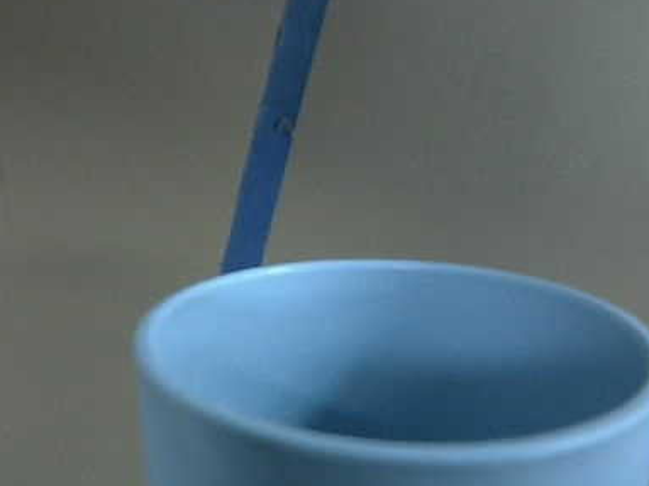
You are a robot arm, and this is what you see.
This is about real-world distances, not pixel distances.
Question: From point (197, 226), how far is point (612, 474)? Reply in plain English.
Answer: The distance separating point (197, 226) and point (612, 474) is roughly 112 millimetres.

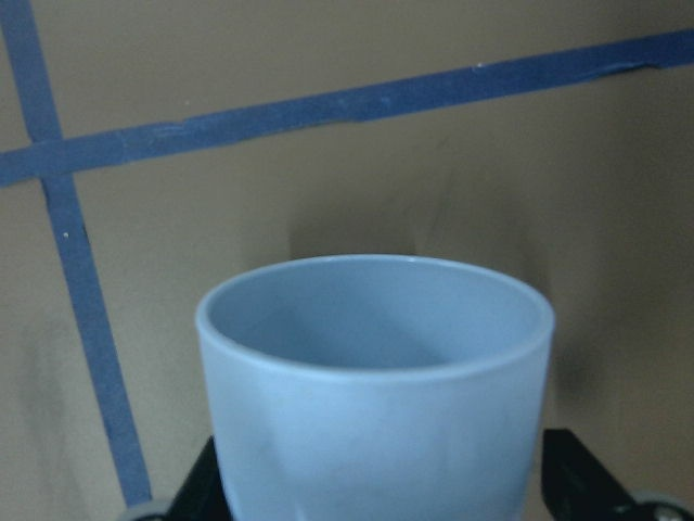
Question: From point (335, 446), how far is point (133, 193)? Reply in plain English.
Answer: The distance separating point (335, 446) and point (133, 193) is roughly 99 millimetres.

